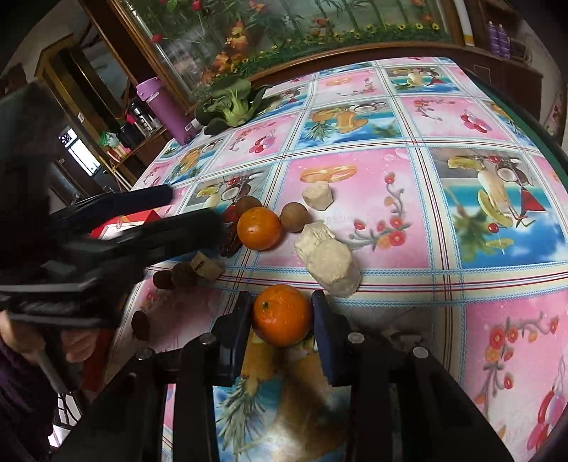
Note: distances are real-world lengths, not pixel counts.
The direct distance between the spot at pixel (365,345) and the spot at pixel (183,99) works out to 63.2 inches.
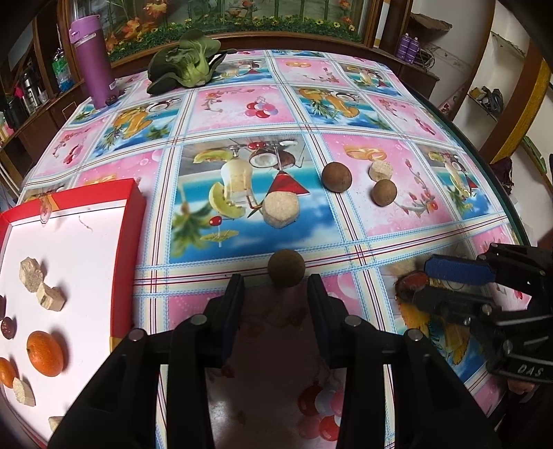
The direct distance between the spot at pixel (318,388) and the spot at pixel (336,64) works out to 20.7 inches.
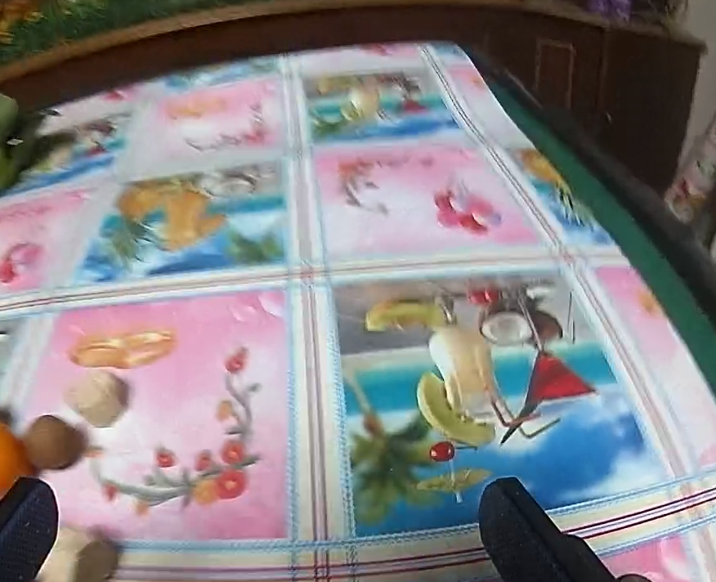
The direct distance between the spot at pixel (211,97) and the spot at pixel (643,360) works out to 16.2 inches.
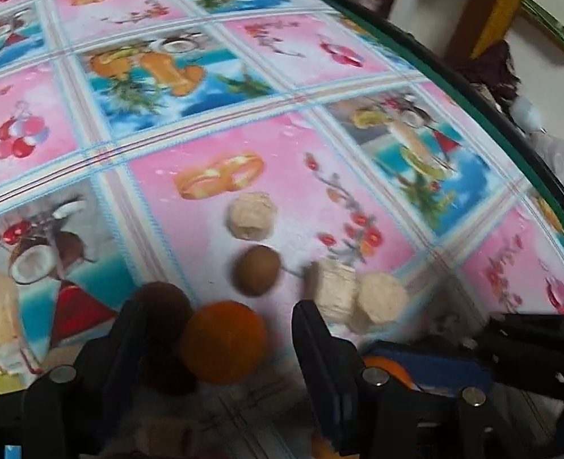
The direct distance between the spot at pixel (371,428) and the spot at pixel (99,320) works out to 4.5 inches.
